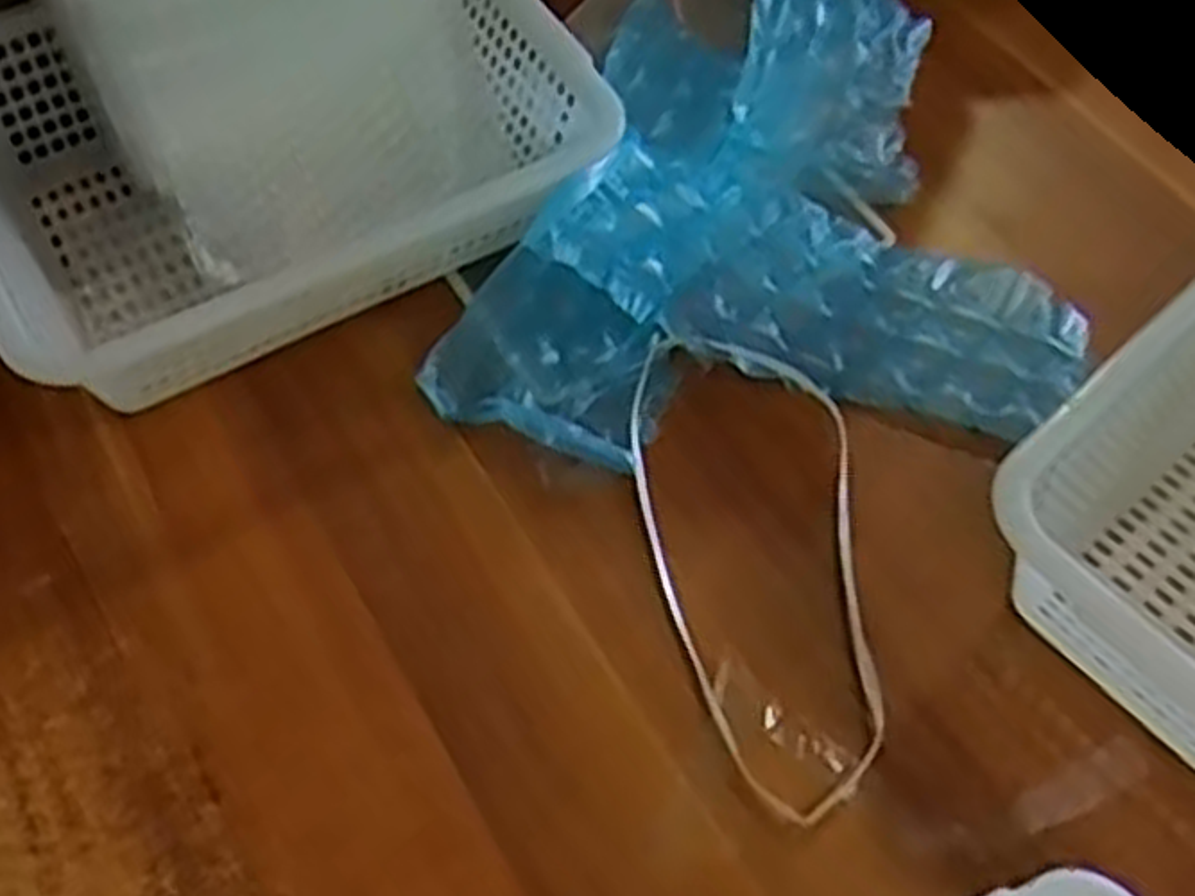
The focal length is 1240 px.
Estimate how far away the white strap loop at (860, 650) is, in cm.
62.6
